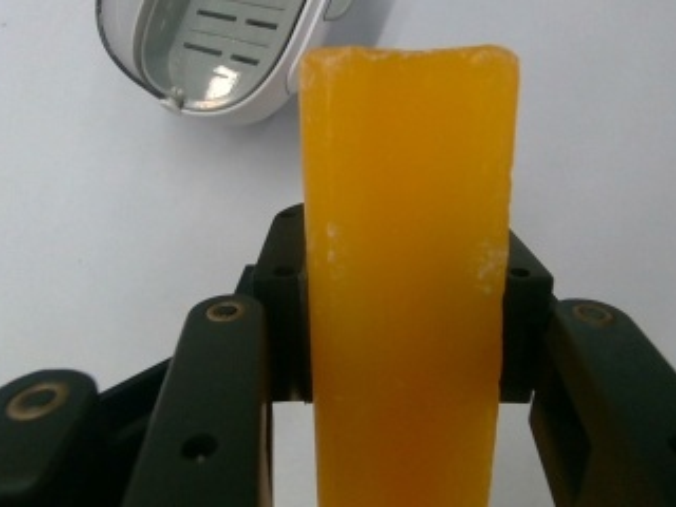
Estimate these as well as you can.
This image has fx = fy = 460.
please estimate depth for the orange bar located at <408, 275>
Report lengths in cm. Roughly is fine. 8
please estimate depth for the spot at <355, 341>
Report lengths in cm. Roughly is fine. 8
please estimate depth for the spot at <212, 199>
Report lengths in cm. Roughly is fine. 24
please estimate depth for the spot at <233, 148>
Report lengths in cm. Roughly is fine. 24
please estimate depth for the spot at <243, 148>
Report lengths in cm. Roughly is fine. 24
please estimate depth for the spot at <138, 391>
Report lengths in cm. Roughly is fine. 7
